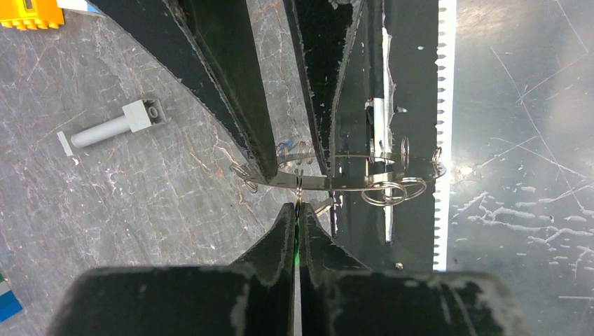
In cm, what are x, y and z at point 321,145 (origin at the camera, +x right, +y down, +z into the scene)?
(0.7, -0.8, 10.8)

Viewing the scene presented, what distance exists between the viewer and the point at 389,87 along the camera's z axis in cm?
31.6

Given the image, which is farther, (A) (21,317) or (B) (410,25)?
(A) (21,317)

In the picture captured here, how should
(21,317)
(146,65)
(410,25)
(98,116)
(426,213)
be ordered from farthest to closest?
(21,317) > (98,116) > (146,65) > (426,213) > (410,25)

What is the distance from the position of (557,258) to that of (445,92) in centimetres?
21.8

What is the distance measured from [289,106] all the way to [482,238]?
0.856ft

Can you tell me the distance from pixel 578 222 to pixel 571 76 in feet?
0.490

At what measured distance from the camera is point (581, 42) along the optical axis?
275 mm

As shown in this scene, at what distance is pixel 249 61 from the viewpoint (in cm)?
11.5

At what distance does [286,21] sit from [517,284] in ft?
1.275

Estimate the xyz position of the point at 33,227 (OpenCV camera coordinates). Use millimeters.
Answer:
(-413, 90, 462)

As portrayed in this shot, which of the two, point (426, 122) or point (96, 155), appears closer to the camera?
point (426, 122)

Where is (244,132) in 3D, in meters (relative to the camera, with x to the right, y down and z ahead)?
(-0.020, -0.013, 0.105)

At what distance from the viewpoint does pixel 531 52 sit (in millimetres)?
284

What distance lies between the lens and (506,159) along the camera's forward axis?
31.0 centimetres

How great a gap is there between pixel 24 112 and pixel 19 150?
5.9cm

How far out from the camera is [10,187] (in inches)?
17.81

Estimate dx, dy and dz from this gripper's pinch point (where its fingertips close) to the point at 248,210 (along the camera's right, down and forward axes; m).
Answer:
(-0.066, 0.034, 0.236)

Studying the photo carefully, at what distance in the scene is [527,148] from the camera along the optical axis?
304 millimetres

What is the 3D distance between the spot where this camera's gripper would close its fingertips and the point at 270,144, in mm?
39

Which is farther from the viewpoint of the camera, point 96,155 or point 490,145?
point 96,155

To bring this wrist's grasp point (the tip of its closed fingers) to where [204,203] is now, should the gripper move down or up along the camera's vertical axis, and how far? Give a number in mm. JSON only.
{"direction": "down", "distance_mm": 26}

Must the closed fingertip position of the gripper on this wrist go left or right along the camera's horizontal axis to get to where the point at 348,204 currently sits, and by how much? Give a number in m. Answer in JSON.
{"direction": "right", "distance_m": 0.057}

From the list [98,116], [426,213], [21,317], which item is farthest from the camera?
[21,317]

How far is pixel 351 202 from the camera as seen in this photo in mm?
355

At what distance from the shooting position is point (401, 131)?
0.324m

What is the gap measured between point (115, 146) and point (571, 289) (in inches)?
22.41
